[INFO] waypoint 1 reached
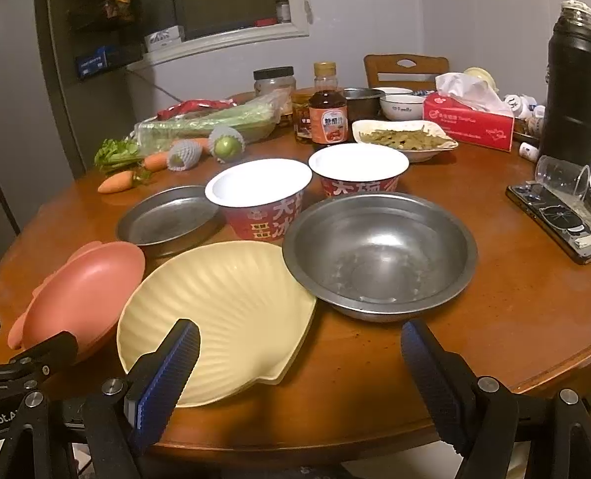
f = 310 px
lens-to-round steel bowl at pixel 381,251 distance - 268 mm
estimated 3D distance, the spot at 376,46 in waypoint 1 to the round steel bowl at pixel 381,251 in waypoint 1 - 1451 mm
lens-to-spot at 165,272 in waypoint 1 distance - 242 mm
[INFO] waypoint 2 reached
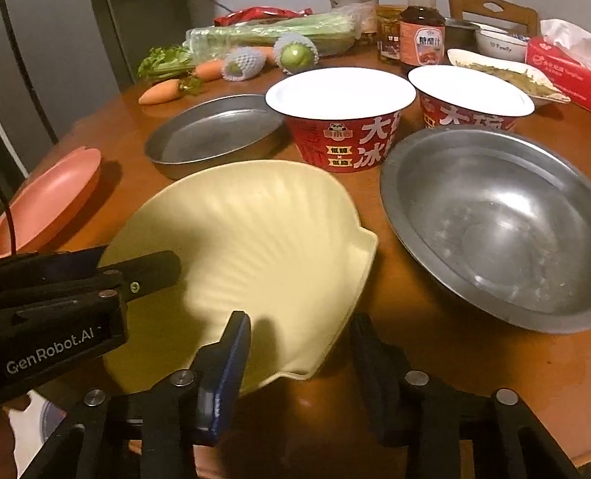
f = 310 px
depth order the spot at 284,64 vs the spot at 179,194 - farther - the spot at 284,64
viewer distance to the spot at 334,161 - 209 mm
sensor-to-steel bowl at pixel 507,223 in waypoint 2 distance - 161 mm
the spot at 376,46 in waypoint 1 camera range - 1284 mm
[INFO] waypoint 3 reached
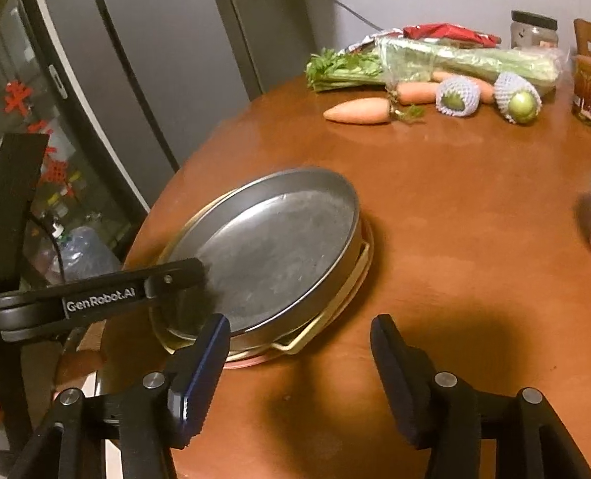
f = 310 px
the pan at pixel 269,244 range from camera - 200 mm
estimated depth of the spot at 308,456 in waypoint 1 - 147 mm
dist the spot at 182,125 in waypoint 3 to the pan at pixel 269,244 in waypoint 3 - 1012 mm
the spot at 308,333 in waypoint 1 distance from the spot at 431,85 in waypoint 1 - 1408 mm
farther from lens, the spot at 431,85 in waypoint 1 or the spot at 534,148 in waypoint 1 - the spot at 431,85 in waypoint 1
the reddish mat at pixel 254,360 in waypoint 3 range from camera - 153 mm
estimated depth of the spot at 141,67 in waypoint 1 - 1222 mm
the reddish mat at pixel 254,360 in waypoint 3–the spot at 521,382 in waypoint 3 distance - 152 mm
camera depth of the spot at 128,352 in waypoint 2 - 124 mm
